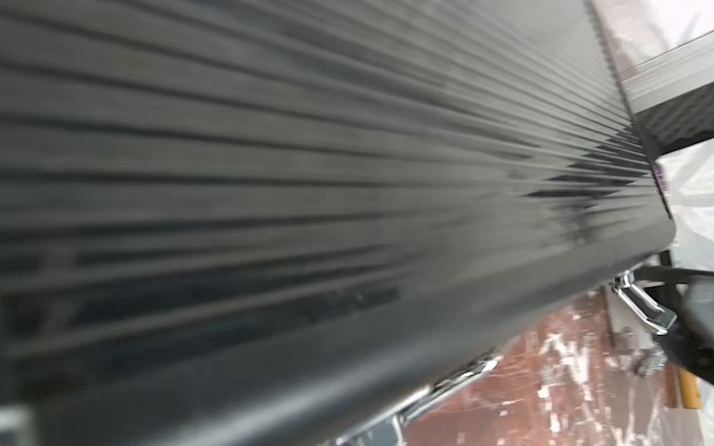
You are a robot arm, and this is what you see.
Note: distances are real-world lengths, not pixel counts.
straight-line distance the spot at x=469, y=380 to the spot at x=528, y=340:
75 millimetres.
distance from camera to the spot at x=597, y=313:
342 millimetres.
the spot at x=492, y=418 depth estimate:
209 millimetres.
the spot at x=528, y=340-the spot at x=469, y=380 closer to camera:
The spot at x=469, y=380.
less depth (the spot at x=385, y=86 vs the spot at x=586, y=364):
The spot at x=385, y=86.
